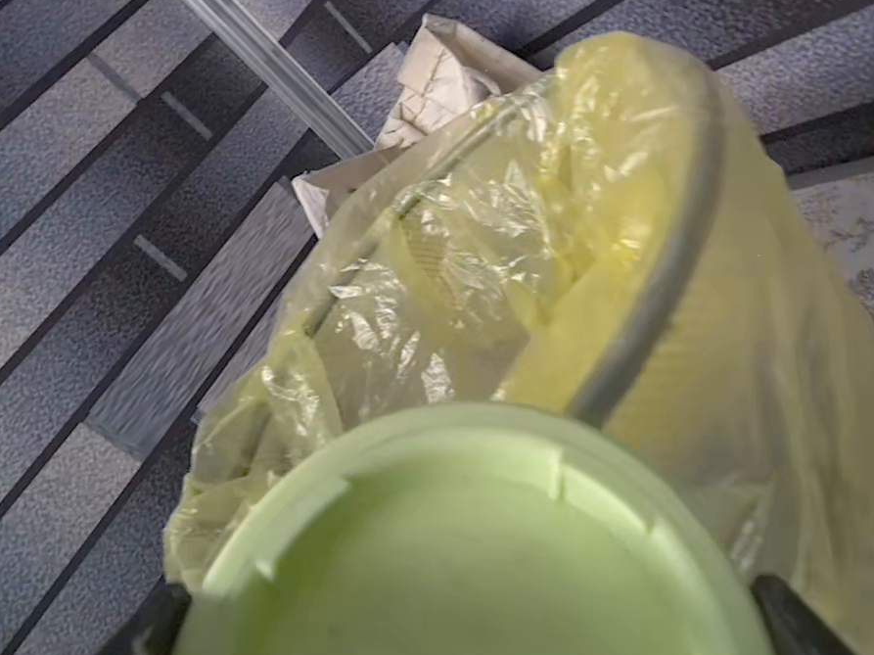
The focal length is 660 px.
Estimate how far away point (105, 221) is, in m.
0.768
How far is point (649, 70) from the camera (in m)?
0.220
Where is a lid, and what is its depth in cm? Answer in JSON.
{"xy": [475, 635], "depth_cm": 8.6}
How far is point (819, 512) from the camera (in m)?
0.165
